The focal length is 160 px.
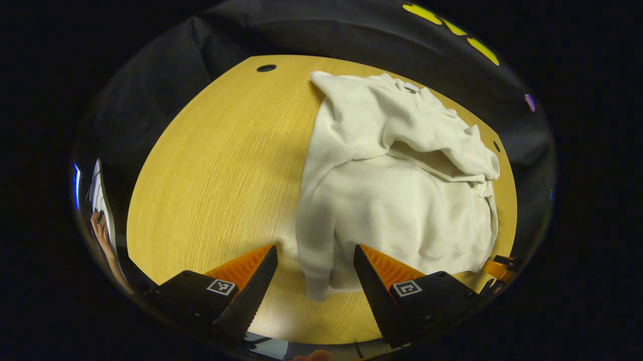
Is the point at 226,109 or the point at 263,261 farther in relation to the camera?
the point at 226,109

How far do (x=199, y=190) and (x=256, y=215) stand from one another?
0.334ft

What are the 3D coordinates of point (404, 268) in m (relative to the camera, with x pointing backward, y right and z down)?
(-0.090, 0.061, 0.069)

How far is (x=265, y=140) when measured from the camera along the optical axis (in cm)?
21.6

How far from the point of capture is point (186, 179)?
0.19m

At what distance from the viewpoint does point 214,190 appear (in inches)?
7.35

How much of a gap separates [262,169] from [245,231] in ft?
0.31

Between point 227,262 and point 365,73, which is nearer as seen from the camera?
point 227,262

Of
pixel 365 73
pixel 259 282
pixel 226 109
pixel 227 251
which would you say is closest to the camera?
pixel 259 282

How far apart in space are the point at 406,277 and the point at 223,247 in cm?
20.1

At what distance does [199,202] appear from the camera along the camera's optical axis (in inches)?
7.04

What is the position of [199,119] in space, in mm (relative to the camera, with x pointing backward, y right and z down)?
(-227, -240, -147)

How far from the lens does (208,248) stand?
0.523 feet

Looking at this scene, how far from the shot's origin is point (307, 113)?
23.8 centimetres

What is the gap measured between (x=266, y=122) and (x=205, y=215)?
0.601 ft

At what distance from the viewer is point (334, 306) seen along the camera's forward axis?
0.483 feet

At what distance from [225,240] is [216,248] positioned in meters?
0.02

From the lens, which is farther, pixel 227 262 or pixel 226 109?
pixel 226 109

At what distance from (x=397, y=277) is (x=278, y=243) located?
5.37 inches

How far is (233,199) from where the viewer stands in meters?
0.18

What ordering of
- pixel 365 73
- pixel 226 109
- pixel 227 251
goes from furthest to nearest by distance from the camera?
pixel 365 73, pixel 226 109, pixel 227 251

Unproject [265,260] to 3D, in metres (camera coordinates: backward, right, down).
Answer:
(-0.112, -0.045, 0.070)

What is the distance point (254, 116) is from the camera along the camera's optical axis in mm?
231
